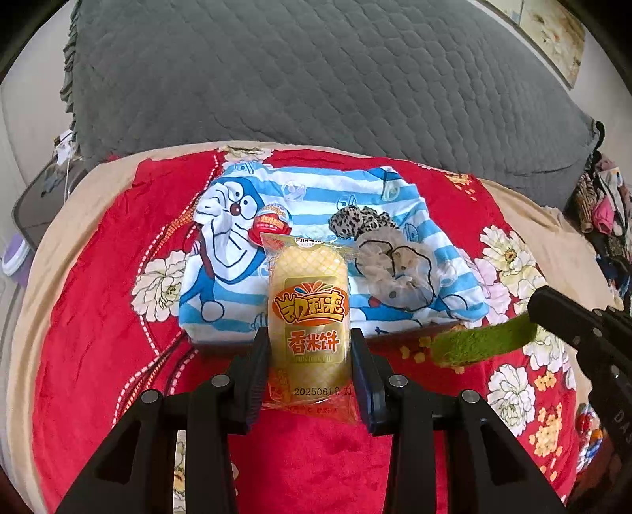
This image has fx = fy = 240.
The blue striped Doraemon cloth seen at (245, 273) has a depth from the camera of 29 cm.
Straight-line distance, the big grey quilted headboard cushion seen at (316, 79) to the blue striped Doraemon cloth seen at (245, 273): 46 cm.
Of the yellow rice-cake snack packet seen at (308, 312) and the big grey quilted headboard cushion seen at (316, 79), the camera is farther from the big grey quilted headboard cushion.
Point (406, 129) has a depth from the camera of 53 cm.
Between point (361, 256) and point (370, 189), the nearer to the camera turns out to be point (361, 256).
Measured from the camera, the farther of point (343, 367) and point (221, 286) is point (221, 286).
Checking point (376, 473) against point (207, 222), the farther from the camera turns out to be point (207, 222).
